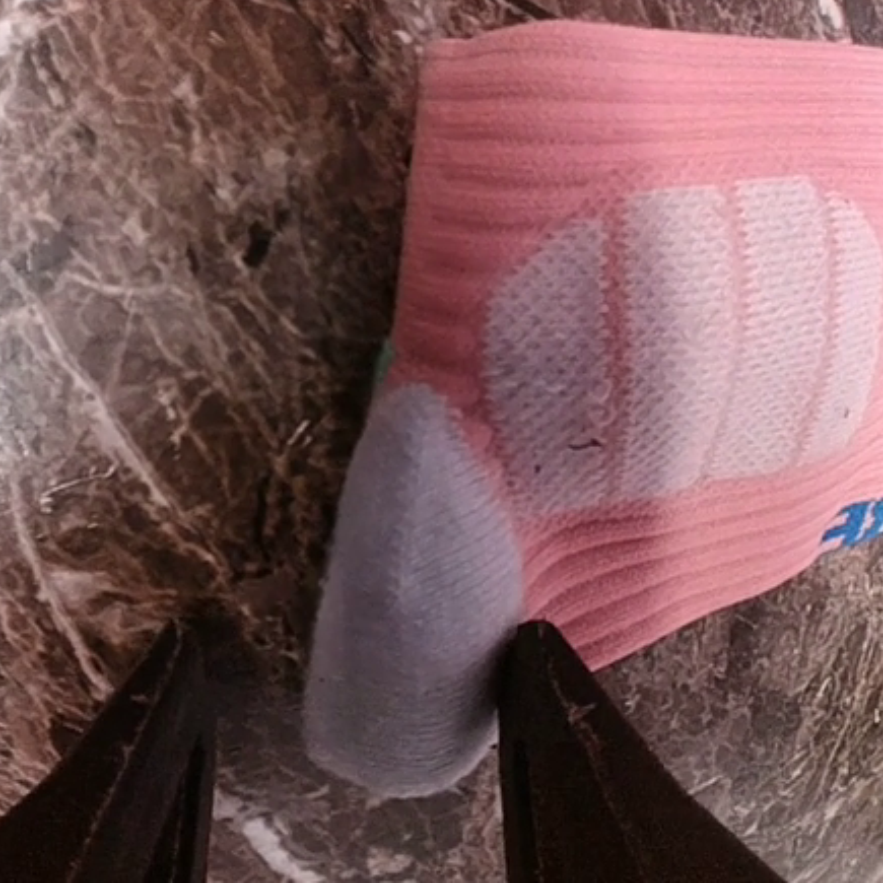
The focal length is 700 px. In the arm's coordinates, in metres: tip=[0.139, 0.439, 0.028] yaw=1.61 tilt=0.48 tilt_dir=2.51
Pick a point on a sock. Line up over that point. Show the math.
Sock: pixel (707, 319)
Going straight down, the gripper lands at: (360, 645)
Offset right in the image ~ 0.037 m
Offset up in the image ~ 0.040 m
Image right, in the arm's axes = (cos(yaw), sin(yaw)) = (cos(1.61), sin(1.61)) = (-0.039, 0.999)
Image up, in the arm's axes = (-sin(yaw), cos(yaw)) = (-0.999, -0.039)
Move = offset right * image right + offset up * image up = 0.037 * (-0.039, 0.999) + 0.040 * (-0.999, -0.039) = (-0.041, 0.035) m
New position = tip + move = (0.139, 0.439) + (-0.041, 0.035) = (0.098, 0.474) m
Length of the move = sqrt((-0.041)**2 + 0.035**2) = 0.054 m
Already lined up (within 0.02 m)? 0.054 >= 0.02, so no
